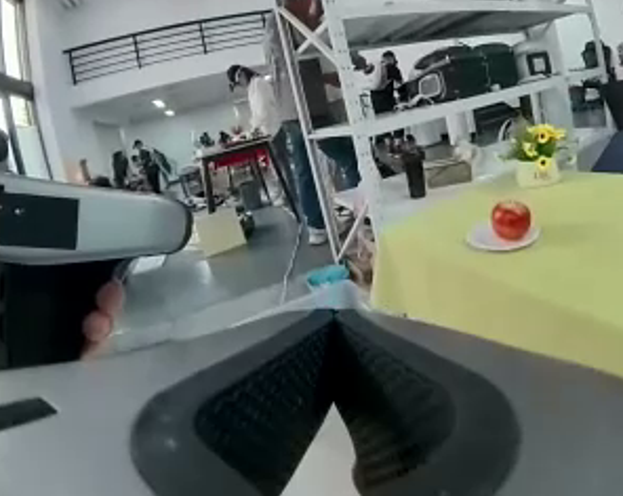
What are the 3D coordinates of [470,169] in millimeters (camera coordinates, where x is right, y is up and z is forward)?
(710, 325, 1284)

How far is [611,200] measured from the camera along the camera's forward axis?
565 mm

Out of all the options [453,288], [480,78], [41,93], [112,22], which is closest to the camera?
[453,288]

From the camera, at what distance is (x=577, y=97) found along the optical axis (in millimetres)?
4025

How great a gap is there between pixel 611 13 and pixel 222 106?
818.9 centimetres

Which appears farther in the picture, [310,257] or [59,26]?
[59,26]

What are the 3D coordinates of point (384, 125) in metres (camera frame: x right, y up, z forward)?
(0.254, 0.421, 1.023)

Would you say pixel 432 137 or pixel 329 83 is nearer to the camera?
pixel 329 83

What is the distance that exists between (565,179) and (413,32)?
1191mm

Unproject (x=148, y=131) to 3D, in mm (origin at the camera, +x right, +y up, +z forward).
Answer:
(-4024, 2641, 6900)

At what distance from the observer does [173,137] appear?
706.8 cm

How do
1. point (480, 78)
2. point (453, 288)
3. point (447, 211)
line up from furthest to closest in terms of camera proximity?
point (480, 78)
point (447, 211)
point (453, 288)

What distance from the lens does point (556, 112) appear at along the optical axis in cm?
190.6

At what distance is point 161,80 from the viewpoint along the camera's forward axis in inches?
228.66

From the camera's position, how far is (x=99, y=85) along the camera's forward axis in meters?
5.56

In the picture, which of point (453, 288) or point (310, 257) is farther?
point (310, 257)

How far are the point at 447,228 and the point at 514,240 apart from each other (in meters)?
0.19

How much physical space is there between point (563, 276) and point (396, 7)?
1033 millimetres

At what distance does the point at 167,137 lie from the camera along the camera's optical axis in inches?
277.38

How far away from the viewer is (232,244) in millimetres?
2512

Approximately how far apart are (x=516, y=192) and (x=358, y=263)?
0.90 meters

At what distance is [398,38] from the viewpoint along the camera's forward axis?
149.4 centimetres

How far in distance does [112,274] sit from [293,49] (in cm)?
155.5
